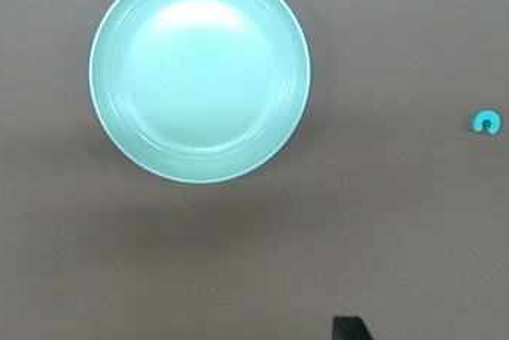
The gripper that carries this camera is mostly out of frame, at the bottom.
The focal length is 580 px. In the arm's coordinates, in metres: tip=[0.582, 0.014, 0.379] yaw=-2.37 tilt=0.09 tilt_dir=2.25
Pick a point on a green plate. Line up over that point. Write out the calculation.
Green plate: pixel (198, 73)
Where the gripper would land: (191, 103)
Error right in the picture ≈ 0.007 m
Error up in the picture ≈ 0.028 m
Picture right, in the arm's axes = (cos(yaw), sin(yaw)) = (cos(-2.37), sin(-2.37)) = (-0.717, -0.697)
Picture up, in the arm's axes = (-sin(yaw), cos(yaw)) = (0.697, -0.717)
Move = error right × picture right + error up × picture up = 0.007 × (-0.717, -0.697) + 0.028 × (0.697, -0.717) = (0.014, -0.025) m
Goal = tip + move = (0.582, 0.014) + (0.014, -0.025) = (0.596, -0.011) m
Length of the move = √(0.014² + (-0.025)²) = 0.029 m
Lined up before the move (within 0.02 m)? 0.029 ≥ 0.02, so no
